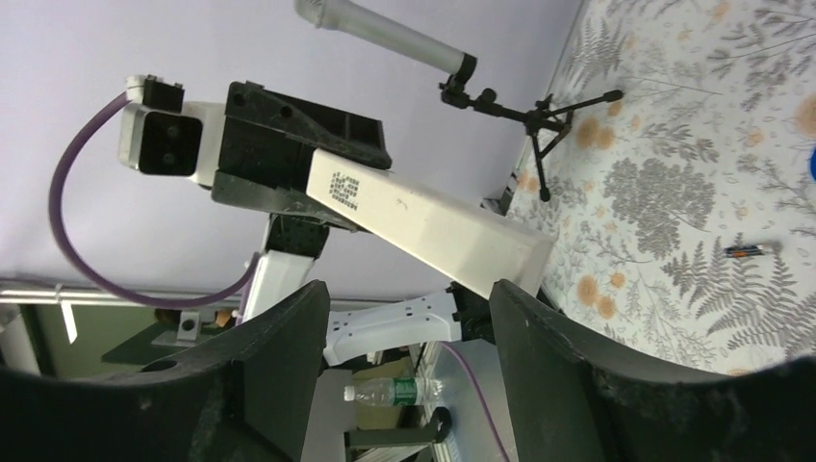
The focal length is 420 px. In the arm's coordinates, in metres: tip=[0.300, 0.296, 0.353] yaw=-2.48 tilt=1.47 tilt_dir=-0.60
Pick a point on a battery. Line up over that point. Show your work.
Battery: at (746, 251)
Where the gripper would land: (482, 291)
Error right in the picture ≈ -0.101 m (measured parallel to the ground, though from here the point appears right of the landing spot)
Error up in the picture ≈ 0.080 m
Picture right, in the arm's axes = (cos(yaw), sin(yaw)) = (cos(-2.48), sin(-2.48)) = (-0.789, -0.614)
Picture up, in the arm's axes = (-sin(yaw), cos(yaw)) = (0.614, -0.789)
Move = error right × picture right + error up × picture up = -0.101 × (-0.789, -0.614) + 0.080 × (0.614, -0.789) = (0.129, -0.001) m
Target = tip + move = (0.300, 0.296) + (0.129, -0.001) = (0.429, 0.295) m
Length of the move = √(0.129² + (-0.001)²) = 0.129 m
Already lined up (within 0.02 m)? 0.129 ≥ 0.02, so no
